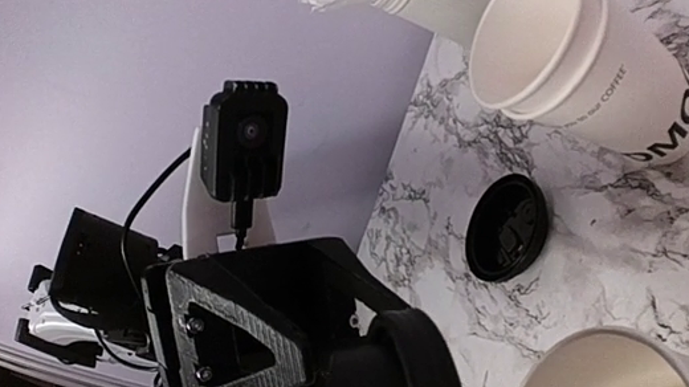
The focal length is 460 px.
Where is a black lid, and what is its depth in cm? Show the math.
Position in the image: (509, 221)
Edges: (486, 280), (530, 179)
Span in pixels = √((530 - 486)² + (280 - 179)²) = 110 px
Physical span ≈ 8.7 cm
Distance from the camera = focal length · physical span / span in pixels = 460 · 8.7 / 110 = 36.4 cm
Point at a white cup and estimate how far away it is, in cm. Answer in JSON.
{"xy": [562, 58], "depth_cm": 17.1}
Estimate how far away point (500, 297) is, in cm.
36.8
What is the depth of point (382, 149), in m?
0.752
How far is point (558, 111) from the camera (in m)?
0.198
